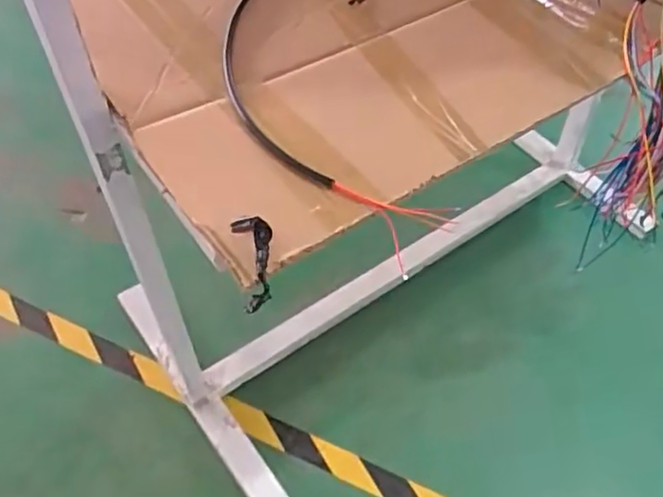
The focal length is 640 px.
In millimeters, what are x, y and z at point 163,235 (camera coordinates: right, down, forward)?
(-257, -22, 1016)

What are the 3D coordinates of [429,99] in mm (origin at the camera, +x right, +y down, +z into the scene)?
(97, -146, 613)

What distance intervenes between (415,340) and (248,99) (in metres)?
0.632

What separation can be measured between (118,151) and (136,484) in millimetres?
598

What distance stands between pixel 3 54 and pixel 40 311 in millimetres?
864

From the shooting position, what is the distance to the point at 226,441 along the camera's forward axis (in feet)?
3.360

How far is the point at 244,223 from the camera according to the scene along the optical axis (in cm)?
51.7

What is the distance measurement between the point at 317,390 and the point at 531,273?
44.7 centimetres

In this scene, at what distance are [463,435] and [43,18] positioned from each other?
826 millimetres

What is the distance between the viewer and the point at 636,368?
1.066 metres

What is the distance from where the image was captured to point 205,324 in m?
1.107

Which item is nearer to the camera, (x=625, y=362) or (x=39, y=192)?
(x=625, y=362)

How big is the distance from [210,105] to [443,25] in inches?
10.79

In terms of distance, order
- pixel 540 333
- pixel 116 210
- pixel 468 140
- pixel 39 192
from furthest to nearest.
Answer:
pixel 39 192 → pixel 540 333 → pixel 116 210 → pixel 468 140

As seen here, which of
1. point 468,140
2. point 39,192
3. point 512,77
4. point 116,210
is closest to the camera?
point 468,140

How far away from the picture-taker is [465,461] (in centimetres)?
100.3

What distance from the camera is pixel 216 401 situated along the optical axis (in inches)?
41.22

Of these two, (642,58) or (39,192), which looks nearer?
(642,58)

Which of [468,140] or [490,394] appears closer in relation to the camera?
[468,140]

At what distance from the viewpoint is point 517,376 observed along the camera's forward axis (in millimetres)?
1073

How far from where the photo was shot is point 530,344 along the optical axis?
3.615ft

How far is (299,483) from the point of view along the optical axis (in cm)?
99.2

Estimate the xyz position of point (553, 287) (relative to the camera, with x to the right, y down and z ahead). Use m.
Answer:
(0.408, 0.073, 1.146)
